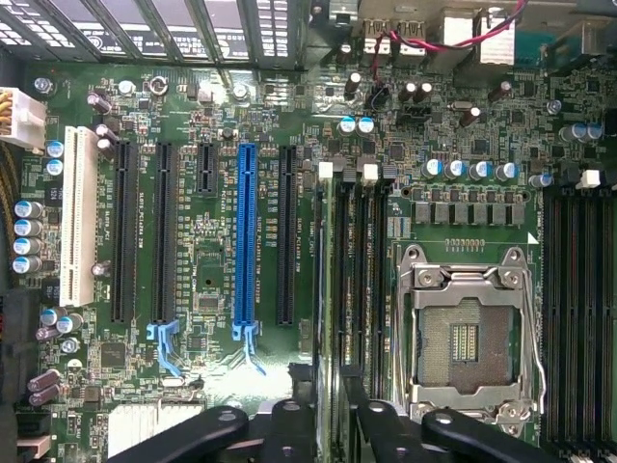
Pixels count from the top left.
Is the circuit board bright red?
No, it's green.
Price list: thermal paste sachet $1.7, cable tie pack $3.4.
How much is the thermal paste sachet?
The thermal paste sachet costs $1.7.
Would you say the processor socket seen at (462, 339) sits under 320 millimetres away from the camera?
Yes
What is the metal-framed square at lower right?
A processor socket
Let me check the distance from the processor socket seen at (462, 339) to the spot at (225, 355).
125 millimetres
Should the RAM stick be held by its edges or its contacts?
Edges
